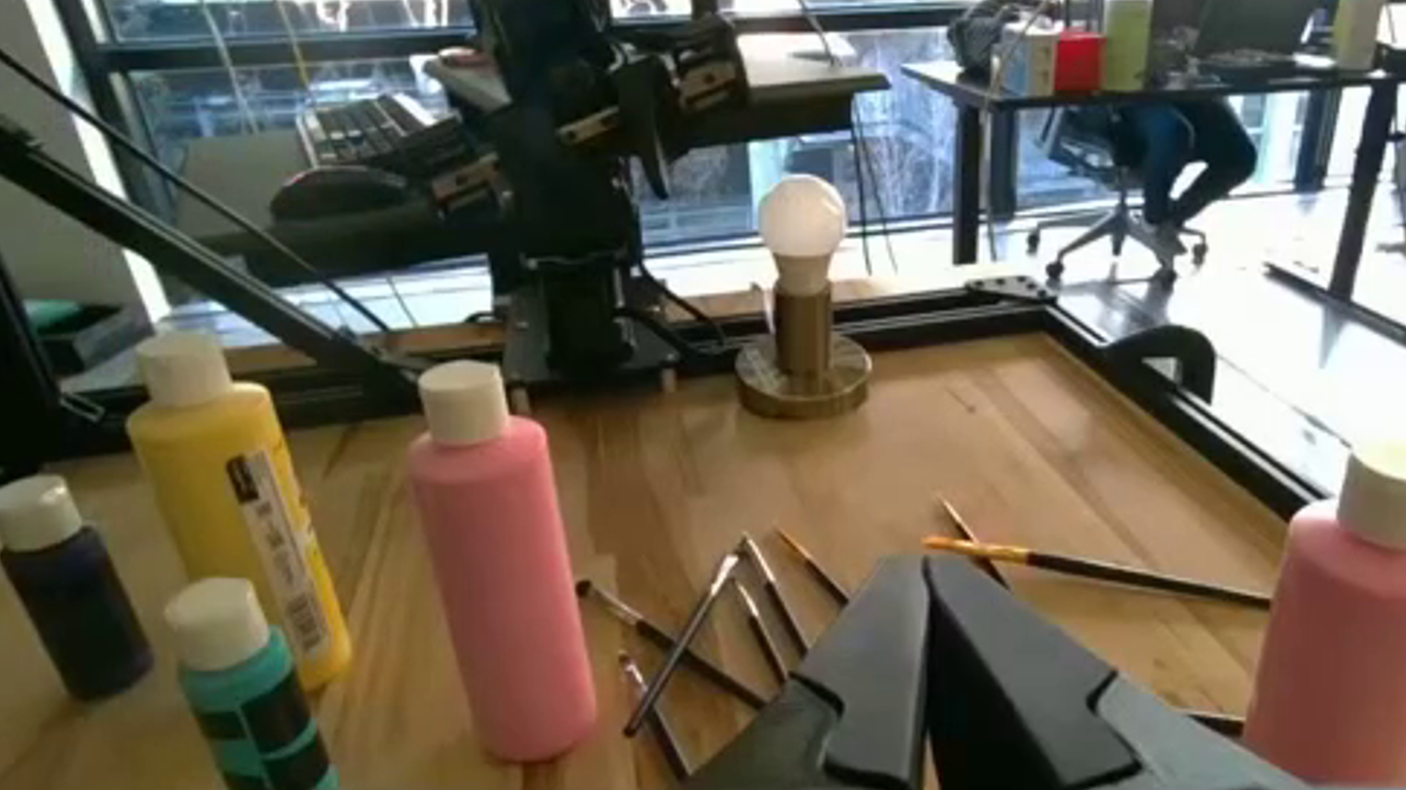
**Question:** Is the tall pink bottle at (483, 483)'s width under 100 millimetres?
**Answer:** Yep.

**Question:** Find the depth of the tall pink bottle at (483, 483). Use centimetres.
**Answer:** Around 32.0 centimetres.

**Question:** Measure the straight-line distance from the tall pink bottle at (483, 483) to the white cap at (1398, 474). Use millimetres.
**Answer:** Best guess: 280 millimetres.

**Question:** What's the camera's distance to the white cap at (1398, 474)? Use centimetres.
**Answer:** 24.9 centimetres from the camera.

